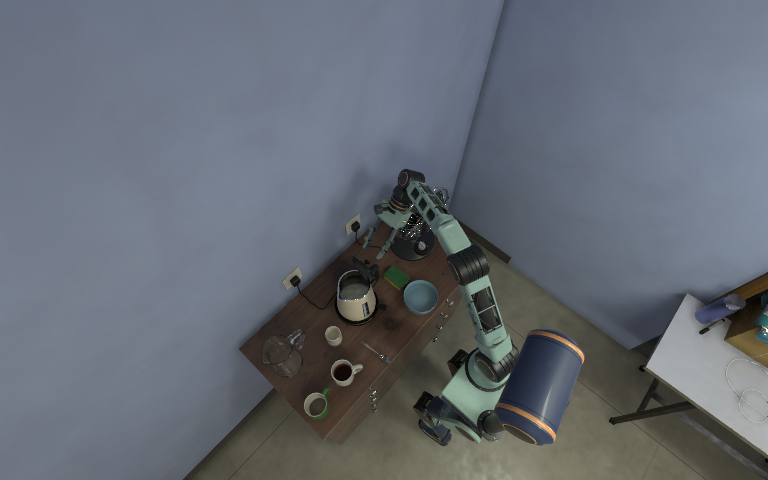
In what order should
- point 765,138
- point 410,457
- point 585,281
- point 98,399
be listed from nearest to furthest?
point 98,399, point 765,138, point 410,457, point 585,281

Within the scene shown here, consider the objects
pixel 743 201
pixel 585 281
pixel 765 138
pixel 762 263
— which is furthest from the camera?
pixel 585 281

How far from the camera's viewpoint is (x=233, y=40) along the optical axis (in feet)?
2.570

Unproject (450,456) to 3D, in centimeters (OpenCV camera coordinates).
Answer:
(35.5, 115.5, 215.5)

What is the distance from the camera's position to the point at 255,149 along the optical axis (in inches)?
39.71

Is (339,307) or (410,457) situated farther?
(410,457)

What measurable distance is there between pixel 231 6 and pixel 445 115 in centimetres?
118.7

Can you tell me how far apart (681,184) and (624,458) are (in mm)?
1518

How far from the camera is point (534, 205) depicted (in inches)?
85.89

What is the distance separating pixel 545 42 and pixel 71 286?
1.686 meters

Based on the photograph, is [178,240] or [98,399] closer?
[178,240]

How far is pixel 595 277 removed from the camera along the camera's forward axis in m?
2.225

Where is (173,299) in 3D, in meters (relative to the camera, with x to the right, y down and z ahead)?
(-0.582, 0.165, 1.116)

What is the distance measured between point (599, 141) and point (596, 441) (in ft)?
5.306

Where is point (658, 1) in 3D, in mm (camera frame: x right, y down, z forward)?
(833, -724, 1225)

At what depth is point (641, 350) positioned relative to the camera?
7.923 ft

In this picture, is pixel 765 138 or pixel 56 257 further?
pixel 765 138

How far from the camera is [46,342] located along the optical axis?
34.49 inches

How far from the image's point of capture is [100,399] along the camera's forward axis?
1136 mm

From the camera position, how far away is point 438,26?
130.8 centimetres

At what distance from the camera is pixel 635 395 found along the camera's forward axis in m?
2.319

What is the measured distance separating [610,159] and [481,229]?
1070 millimetres

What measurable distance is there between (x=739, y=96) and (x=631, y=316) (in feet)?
4.408
